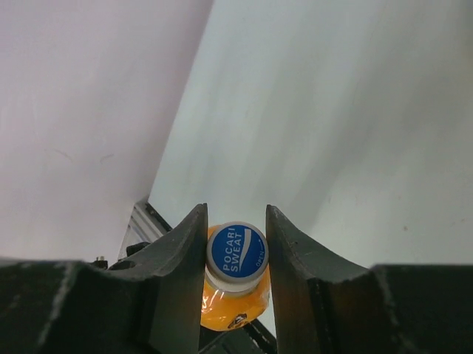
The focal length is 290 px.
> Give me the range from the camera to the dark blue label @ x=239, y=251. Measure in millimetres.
128mm.
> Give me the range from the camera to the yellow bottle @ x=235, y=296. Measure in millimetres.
140mm.
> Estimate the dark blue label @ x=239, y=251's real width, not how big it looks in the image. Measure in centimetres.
2.3cm.
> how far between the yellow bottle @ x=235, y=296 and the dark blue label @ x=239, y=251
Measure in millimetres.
28mm.
